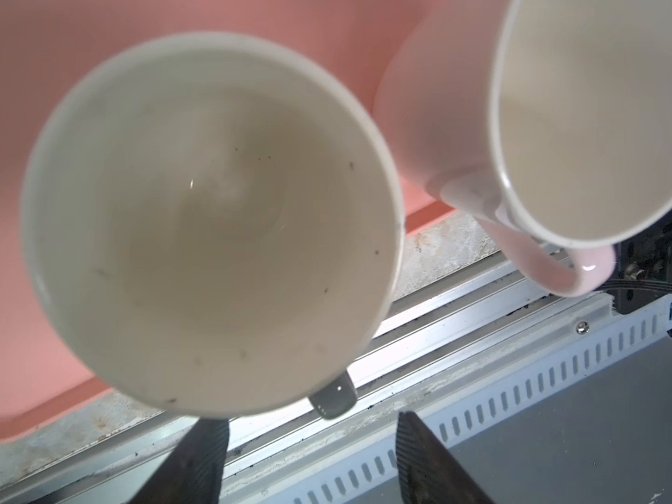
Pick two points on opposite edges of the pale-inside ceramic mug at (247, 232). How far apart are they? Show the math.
Actual size ≈ 8.3 cm
Edges: (25, 177), (397, 270)
Size in pixels = sqrt((397 - 25)^2 + (270 - 177)^2) = 383 px
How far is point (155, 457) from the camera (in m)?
0.20
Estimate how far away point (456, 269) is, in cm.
21.5
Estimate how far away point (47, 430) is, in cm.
18.1
